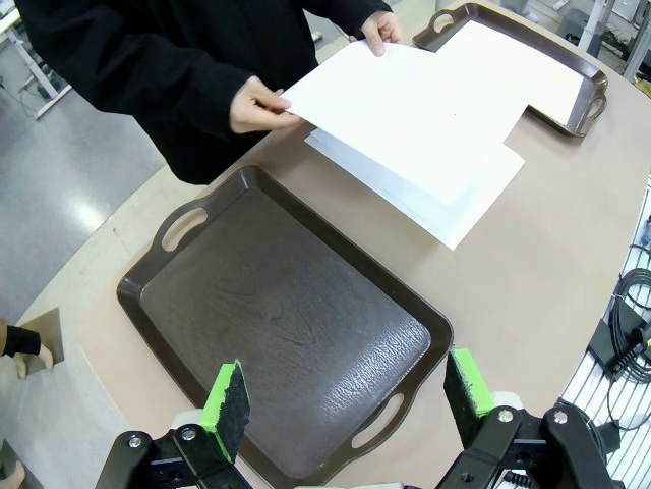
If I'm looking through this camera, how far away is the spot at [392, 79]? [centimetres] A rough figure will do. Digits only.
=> 47
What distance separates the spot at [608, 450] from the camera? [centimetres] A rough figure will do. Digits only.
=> 43
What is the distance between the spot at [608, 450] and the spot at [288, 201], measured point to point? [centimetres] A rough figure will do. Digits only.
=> 70
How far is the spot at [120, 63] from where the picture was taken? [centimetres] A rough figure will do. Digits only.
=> 39
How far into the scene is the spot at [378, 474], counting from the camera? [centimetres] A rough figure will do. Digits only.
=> 37
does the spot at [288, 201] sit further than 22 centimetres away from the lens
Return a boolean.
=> True
